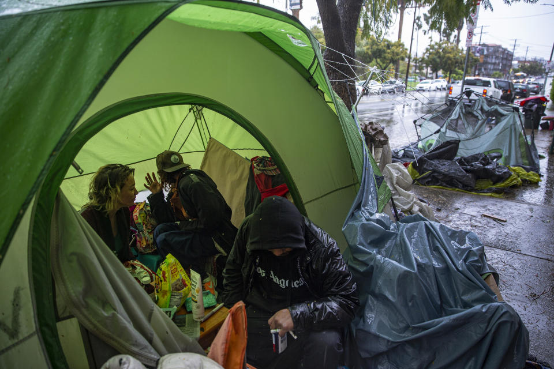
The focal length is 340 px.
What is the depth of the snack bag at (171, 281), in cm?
212.5
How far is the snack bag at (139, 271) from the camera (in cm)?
221.7
